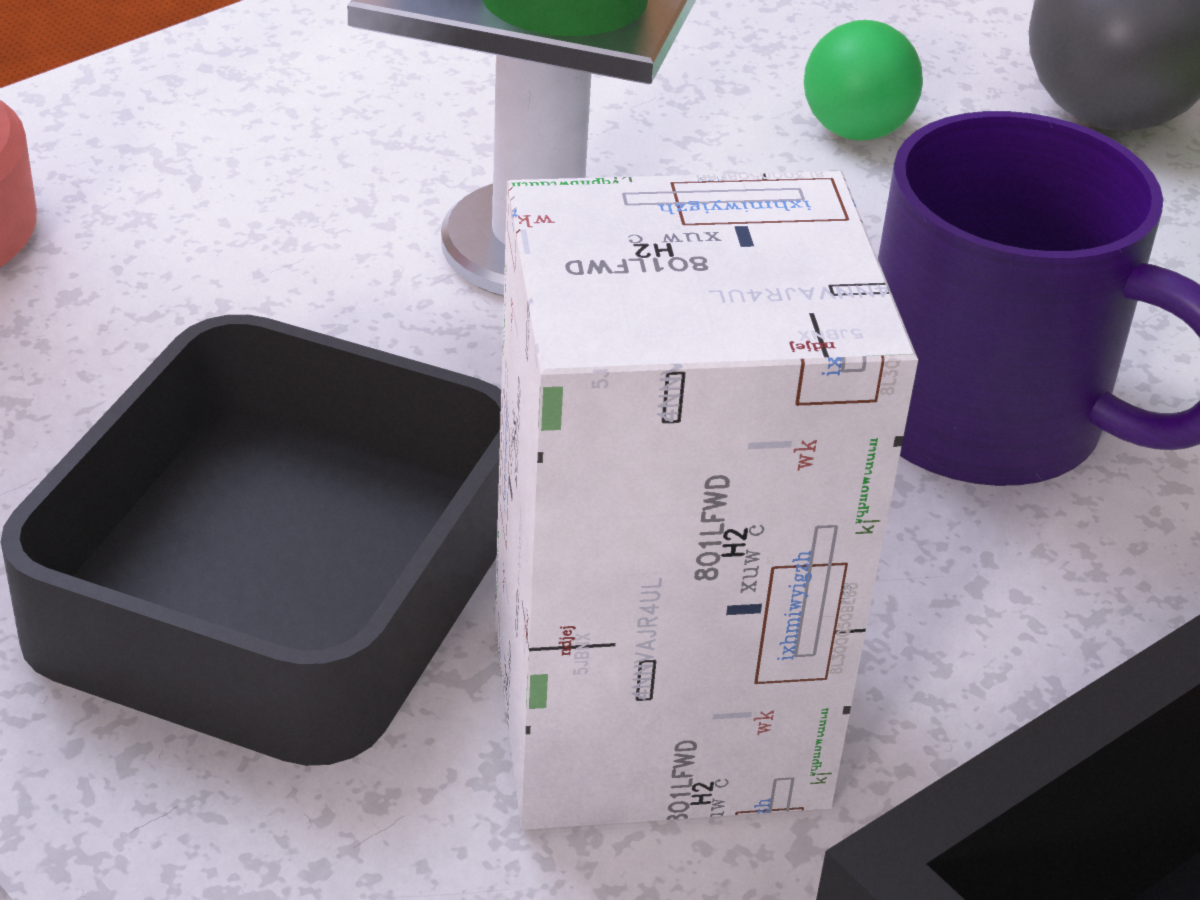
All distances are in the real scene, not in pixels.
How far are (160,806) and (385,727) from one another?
55mm

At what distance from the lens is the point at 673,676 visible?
1.434ft

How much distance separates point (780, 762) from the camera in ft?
1.510

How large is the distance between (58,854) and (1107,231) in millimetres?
322

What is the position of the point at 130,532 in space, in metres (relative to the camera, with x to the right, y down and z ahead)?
(-0.121, 0.021, 0.528)

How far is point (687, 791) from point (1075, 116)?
0.337 m

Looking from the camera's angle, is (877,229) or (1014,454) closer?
(1014,454)

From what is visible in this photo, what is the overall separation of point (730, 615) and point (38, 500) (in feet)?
0.572

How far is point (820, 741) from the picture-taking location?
1.500 ft

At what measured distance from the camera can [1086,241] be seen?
57.9 centimetres

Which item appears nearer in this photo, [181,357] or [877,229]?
[181,357]

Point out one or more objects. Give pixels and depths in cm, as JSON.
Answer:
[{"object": "box", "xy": [689, 489], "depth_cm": 40.3}, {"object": "ball", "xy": [863, 80], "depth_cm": 67.1}]

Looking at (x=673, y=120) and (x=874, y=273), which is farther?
(x=673, y=120)

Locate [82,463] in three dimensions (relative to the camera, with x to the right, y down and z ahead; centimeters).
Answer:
(-12.7, 0.3, 50.3)

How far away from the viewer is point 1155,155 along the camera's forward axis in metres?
0.702

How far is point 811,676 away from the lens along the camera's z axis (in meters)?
0.443

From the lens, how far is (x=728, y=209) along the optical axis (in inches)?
16.65

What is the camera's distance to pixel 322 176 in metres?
0.664
